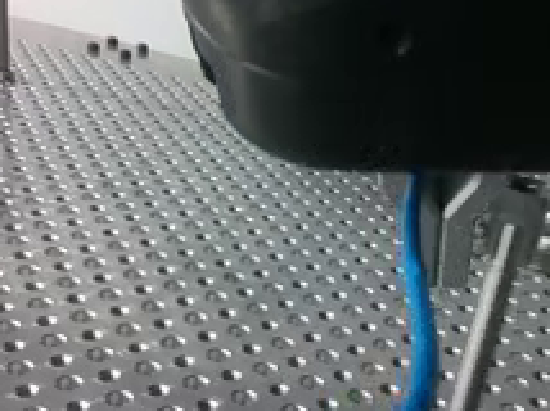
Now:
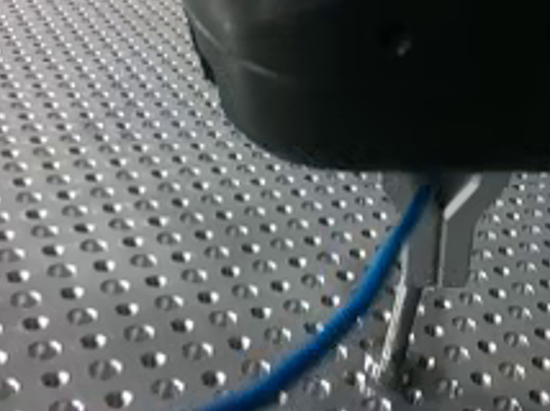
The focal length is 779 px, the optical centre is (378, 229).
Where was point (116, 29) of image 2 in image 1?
[139, 123]
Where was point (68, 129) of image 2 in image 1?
[92, 245]
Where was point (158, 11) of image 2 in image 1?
[181, 99]
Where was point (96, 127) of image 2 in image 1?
[120, 240]
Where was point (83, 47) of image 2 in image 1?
[106, 145]
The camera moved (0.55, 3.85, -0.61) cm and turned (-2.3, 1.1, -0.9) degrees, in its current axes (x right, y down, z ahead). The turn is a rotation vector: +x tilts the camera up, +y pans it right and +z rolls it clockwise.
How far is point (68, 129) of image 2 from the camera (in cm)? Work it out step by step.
Match in image 1: (92, 245)
Lens distortion: small
With the camera's turn undone = (92, 245) rotated by (2.3, -1.1, 0.9) degrees = (75, 209)
Disparity in y = 209 - 129 = 80 px
Pixels from centre = 209 - 229 = -20 px
Depth = (focal length × move down - pixels from centre × move ahead) / disparity = (779 × 3.85 - (-20) × (-0.61)) / 80 = (2999.15 - 12.2) / 80 = 2986.95 / 80 = 37.3 cm
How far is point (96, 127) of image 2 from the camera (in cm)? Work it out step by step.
Match in image 1: (120, 240)
Lens distortion: small
With the camera's turn undone = (120, 240) rotated by (2.3, -1.1, 0.9) degrees = (103, 204)
Disparity in y = 204 - 127 = 77 px
Pixels from centre = 204 - 229 = -25 px
Depth = (focal length × move down - pixels from centre × move ahead) / disparity = (779 × 3.85 - (-25) × (-0.61)) / 77 = (2999.15 - 15.25) / 77 = 2983.9 / 77 = 38.8 cm
